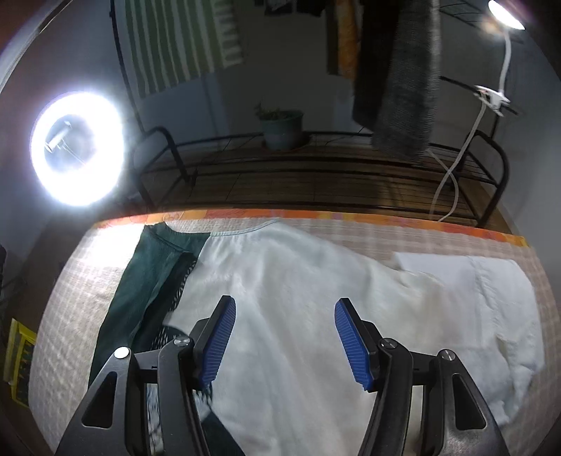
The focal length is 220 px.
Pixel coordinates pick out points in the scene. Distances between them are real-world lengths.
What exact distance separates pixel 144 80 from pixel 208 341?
0.85 m

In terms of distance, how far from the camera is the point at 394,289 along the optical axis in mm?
203

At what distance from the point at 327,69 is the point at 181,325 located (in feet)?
2.48

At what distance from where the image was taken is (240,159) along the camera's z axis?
2.212 feet

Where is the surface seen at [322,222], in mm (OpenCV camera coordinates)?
(57, -29, 307)

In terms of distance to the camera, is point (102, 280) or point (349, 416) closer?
point (349, 416)

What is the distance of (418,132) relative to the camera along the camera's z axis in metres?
0.36

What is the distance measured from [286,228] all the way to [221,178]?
2.566 feet

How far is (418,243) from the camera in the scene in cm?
26.6

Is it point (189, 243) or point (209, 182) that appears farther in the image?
point (209, 182)

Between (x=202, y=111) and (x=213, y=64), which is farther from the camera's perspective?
(x=202, y=111)

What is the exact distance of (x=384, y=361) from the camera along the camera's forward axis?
0.206 feet

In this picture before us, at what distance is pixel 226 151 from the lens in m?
0.73

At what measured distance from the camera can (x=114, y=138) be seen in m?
0.31

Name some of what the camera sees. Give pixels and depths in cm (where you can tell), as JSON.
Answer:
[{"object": "ring light", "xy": [77, 147]}, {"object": "potted plant", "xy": [282, 128], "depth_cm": 60.2}, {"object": "shirt", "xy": [298, 280], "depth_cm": 24.9}, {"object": "black metal rack", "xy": [316, 168], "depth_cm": 92.7}]

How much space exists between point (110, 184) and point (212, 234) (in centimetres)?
33.1

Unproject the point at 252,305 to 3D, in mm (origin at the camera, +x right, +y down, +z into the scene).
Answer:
(-33, 69, 232)

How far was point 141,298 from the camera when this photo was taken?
25.2 cm
